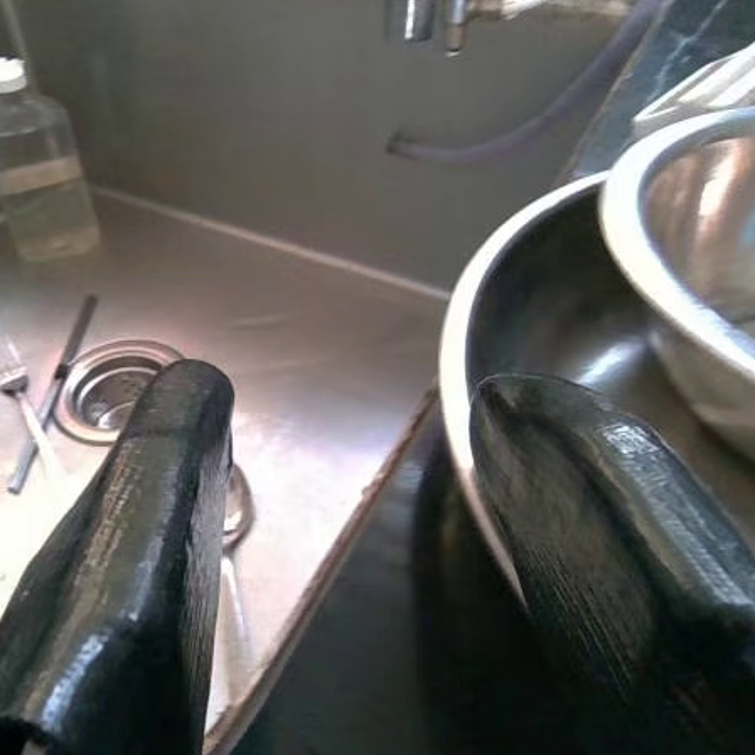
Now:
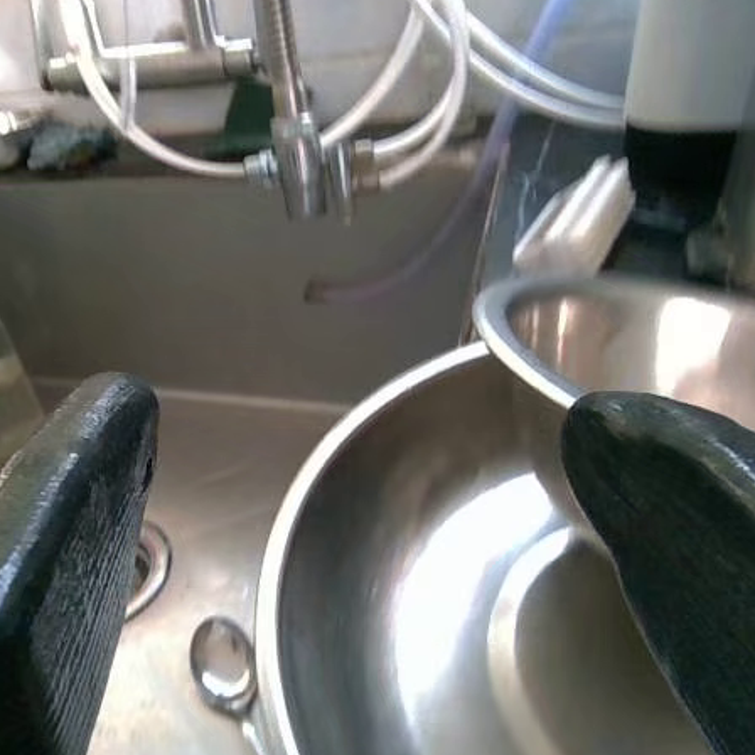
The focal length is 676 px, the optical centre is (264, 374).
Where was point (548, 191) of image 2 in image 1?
[704, 59]
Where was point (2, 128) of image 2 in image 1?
out of view
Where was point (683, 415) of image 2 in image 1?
on the gripper
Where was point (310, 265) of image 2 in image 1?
[402, 112]
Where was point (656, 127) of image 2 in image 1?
out of view
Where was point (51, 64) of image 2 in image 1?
out of view
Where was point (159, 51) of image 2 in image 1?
out of view
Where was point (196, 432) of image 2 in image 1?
[244, 273]
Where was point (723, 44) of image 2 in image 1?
out of view
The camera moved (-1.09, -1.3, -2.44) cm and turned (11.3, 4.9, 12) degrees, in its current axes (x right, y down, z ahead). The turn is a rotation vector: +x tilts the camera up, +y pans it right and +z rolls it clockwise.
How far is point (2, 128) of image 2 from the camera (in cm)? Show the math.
Match in image 1: out of view, so can't triangulate
Estimated depth ≈ 56.4 cm
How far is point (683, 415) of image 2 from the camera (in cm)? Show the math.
Match in image 1: it moves with the camera, so can't triangulate
Estimated depth ≈ 7.9 cm
